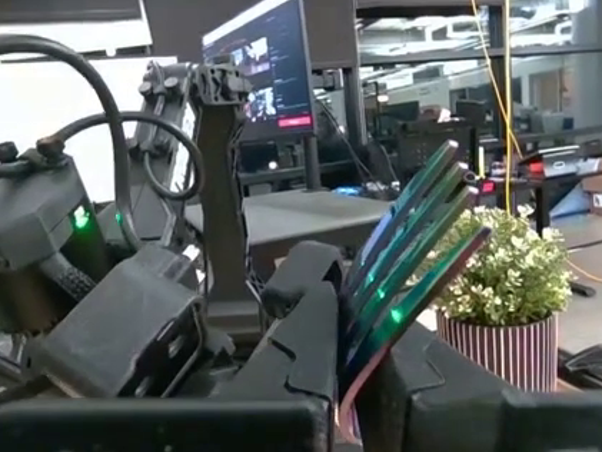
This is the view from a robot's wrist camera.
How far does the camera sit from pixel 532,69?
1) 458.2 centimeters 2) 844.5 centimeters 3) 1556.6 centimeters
1
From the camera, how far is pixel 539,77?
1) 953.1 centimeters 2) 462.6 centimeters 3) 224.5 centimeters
2
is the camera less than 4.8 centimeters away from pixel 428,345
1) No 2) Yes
1
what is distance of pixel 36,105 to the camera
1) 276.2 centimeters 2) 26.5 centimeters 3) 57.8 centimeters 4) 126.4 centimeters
1
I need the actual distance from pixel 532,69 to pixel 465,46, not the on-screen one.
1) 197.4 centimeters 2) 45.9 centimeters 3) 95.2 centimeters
3
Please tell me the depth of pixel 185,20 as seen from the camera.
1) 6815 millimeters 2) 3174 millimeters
2
